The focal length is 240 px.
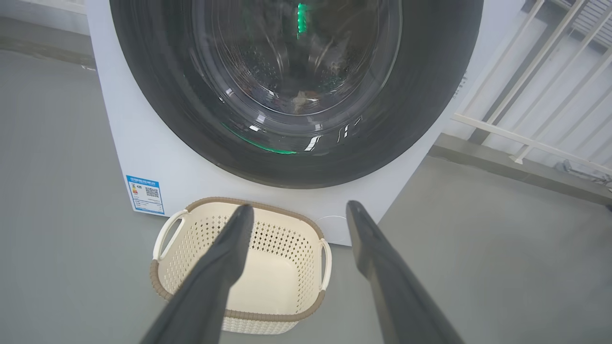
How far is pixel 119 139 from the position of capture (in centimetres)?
40.3

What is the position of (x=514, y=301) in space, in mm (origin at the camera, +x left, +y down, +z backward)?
(-583, 375, -628)

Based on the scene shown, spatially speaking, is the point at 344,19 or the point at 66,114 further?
the point at 66,114

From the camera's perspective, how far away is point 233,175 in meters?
0.459

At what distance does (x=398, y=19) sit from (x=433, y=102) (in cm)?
12.3

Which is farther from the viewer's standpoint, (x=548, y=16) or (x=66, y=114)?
(x=548, y=16)

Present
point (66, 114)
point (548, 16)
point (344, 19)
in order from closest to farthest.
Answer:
point (344, 19), point (66, 114), point (548, 16)

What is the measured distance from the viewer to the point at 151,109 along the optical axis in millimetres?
370

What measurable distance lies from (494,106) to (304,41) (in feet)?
4.544

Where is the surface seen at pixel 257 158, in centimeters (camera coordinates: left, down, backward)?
(8.0, -1.5, -39.4)

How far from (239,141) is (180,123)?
0.299ft

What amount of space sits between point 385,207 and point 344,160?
0.196 metres

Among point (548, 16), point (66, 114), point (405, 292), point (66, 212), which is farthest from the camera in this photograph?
point (548, 16)

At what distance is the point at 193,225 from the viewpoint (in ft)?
1.479

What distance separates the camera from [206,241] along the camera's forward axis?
50.2 centimetres

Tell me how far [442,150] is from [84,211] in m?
1.470

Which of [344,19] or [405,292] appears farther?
[344,19]

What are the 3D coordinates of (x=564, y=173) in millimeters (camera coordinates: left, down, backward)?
(-1621, 36, -1397)

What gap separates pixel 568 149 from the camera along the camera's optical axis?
1.332 m

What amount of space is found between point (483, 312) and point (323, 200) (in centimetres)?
51.0

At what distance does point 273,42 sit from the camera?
350 mm

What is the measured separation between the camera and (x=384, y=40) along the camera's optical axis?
326 mm

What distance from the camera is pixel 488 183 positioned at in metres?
1.189
